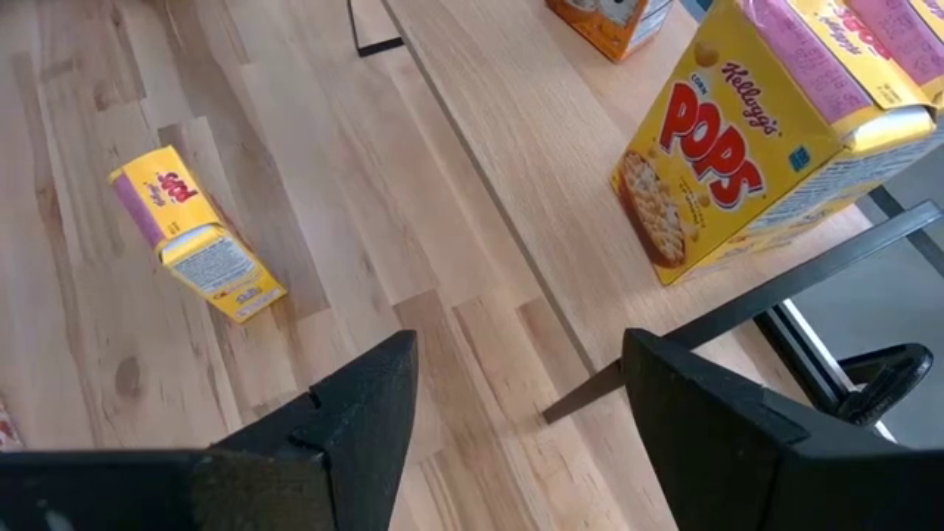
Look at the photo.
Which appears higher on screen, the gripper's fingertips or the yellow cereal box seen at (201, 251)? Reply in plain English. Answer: In the image, the yellow cereal box seen at (201, 251) appears higher than the gripper's fingertips.
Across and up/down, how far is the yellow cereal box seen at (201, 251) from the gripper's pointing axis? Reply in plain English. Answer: Shift 0.173 meters left and 0.033 meters down.
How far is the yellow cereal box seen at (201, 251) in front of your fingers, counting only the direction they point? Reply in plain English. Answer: 0.165 meters or so.
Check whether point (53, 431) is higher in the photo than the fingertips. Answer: No.
